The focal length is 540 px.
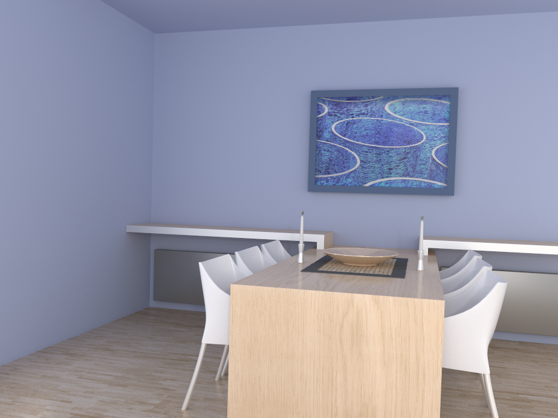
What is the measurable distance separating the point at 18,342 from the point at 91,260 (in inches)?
36.9

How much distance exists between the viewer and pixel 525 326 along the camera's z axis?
4364mm

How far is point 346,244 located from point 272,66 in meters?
1.77

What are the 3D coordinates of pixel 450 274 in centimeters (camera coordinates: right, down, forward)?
(130, 50, 405)

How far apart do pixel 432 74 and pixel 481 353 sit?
282cm

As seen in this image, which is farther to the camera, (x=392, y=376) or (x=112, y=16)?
(x=112, y=16)

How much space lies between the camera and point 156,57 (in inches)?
207

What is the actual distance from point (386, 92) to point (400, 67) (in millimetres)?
258

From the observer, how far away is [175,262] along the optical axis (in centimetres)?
517

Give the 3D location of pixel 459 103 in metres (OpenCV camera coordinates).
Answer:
(1.53, -0.89, 4.54)

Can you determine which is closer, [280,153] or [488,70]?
[488,70]

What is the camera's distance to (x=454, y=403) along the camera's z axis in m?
3.04

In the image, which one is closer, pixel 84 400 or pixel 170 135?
pixel 84 400

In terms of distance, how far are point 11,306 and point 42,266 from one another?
1.22ft

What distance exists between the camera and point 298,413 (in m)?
2.54

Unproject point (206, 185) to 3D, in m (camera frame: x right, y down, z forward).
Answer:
(-0.70, -0.23, 5.15)

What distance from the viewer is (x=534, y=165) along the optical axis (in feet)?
14.4

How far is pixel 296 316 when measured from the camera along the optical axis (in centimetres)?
254

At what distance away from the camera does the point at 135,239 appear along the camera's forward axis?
504cm

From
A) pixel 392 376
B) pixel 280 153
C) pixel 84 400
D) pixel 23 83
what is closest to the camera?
pixel 392 376

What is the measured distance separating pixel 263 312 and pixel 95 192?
7.89ft

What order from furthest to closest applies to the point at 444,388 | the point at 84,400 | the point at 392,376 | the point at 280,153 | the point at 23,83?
the point at 280,153, the point at 23,83, the point at 444,388, the point at 84,400, the point at 392,376

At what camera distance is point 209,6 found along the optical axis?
4.46 metres
